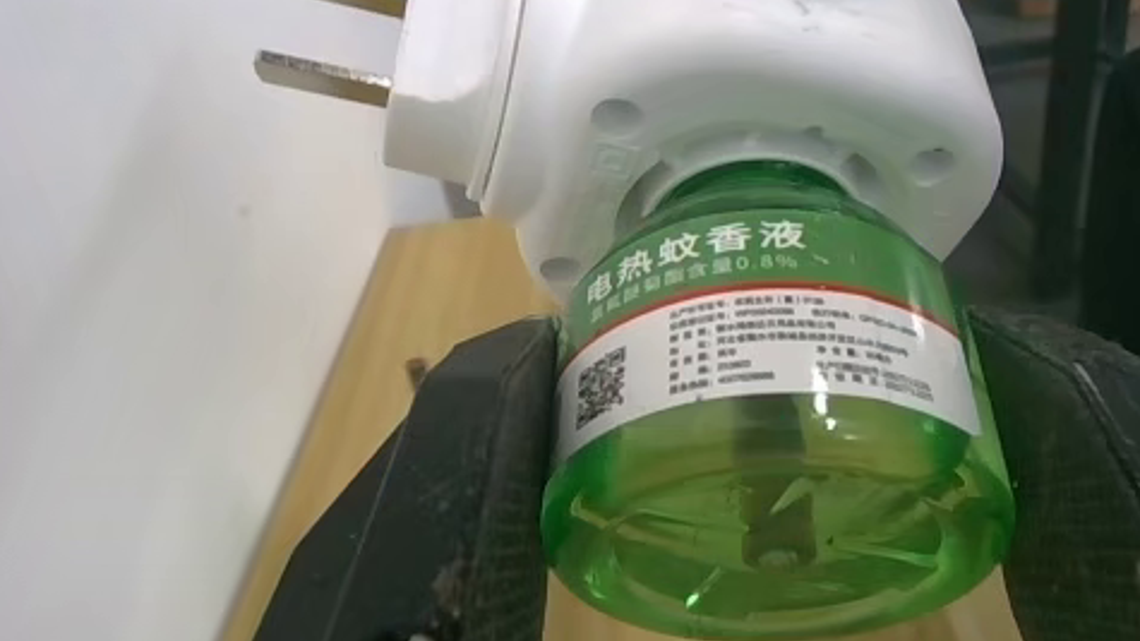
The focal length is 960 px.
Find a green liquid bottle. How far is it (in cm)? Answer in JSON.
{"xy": [783, 464], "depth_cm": 6.9}
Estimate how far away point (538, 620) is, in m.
0.076
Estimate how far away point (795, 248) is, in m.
0.077
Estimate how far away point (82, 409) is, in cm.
26.0
